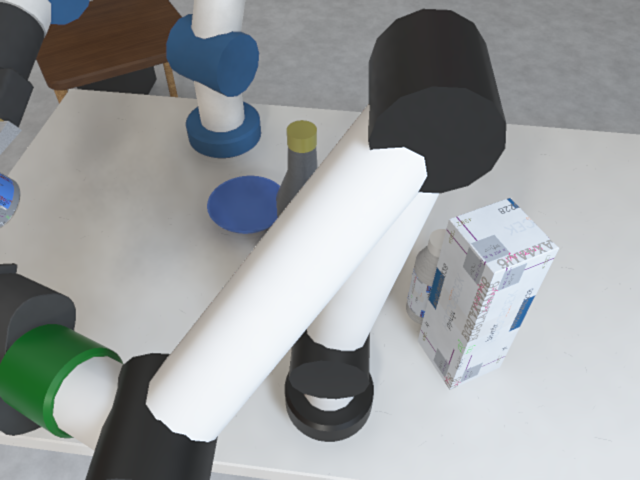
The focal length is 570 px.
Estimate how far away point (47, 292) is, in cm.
41.7
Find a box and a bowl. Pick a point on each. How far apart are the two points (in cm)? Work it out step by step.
Box: at (483, 289), depth ≈ 49.2 cm
Bowl: at (244, 204), depth ≈ 80.7 cm
Gap across the image ≈ 26.6 cm
Depth gap = 80.7 - 49.2 = 31.5 cm
Distance = sqrt(gap across the image^2 + depth gap^2) = sqrt(26.6^2 + 31.5^2) = 41.2 cm
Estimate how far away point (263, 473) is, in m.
0.577
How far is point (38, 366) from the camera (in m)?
0.377
